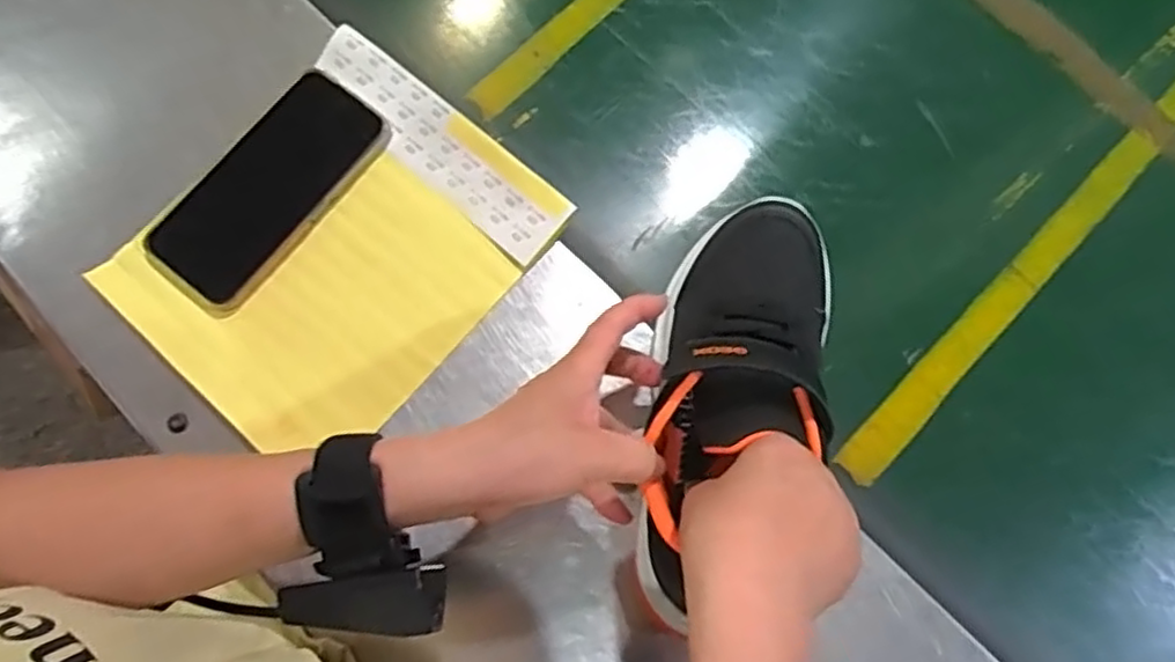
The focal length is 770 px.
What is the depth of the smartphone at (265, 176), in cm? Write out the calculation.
Edges: (178, 285), (362, 101)
Actual size across the line of sight ≈ 17.2 cm
Apparent size = √((362 − 178)² + (285 − 101)²) = 260 px
Depth = focal length × actual size / apparent size = 770 × 17.2 / 260 = 50.9 cm
